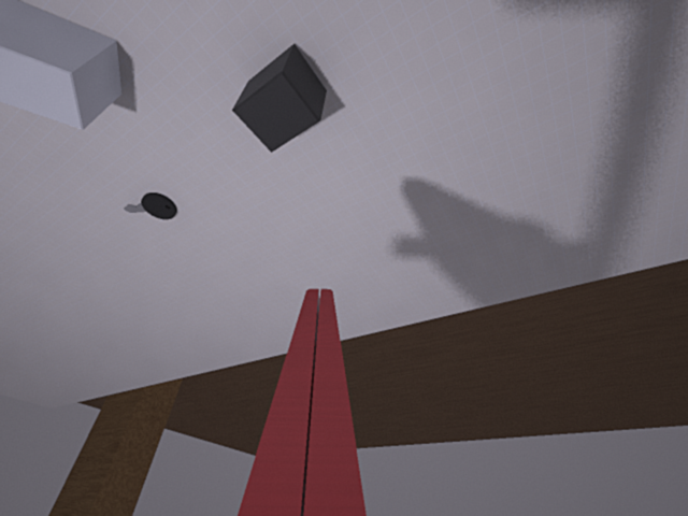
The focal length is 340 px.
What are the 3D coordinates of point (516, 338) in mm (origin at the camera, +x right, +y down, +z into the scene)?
(1059, 492, 2089)

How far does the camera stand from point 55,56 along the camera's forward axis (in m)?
0.165

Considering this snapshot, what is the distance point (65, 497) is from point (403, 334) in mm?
1750

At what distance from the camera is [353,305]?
388mm

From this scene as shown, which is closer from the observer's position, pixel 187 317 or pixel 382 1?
pixel 382 1

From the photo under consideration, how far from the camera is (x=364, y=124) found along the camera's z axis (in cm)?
22.1

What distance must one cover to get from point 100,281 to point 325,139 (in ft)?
1.037

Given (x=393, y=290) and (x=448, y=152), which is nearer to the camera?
(x=448, y=152)

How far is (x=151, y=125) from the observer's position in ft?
0.754

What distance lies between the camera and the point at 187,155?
9.71 inches

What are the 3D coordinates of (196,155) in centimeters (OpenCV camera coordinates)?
(-10.7, -7.4, 24.6)

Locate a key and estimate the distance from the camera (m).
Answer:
(155,206), 0.283 m

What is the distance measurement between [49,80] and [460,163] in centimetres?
23.7

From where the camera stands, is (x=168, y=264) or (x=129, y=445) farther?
(x=129, y=445)

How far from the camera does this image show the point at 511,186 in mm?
251

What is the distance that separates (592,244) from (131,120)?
14.58 inches

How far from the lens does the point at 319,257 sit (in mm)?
326

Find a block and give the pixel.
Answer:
[282, 100]

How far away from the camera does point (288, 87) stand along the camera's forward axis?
0.550ft
